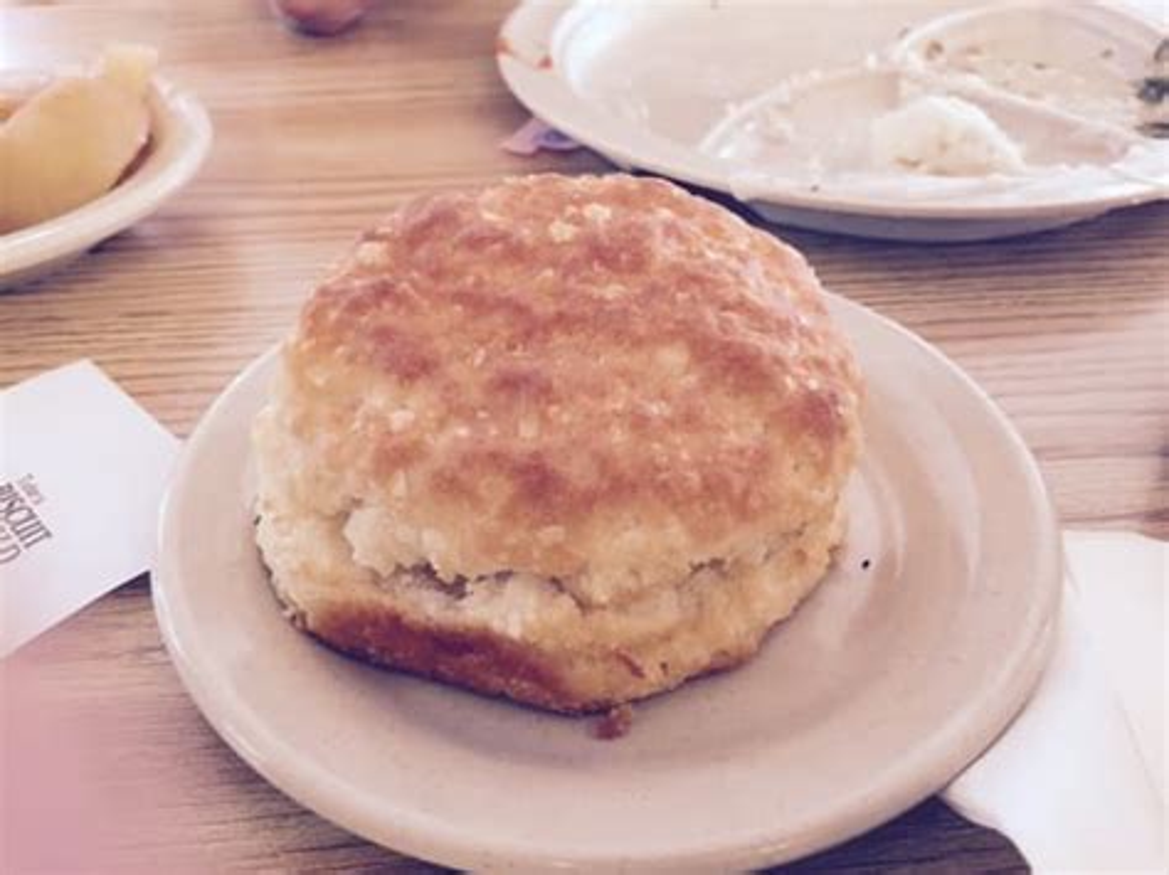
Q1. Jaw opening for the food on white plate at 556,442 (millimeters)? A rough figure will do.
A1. Maybe 95 mm.

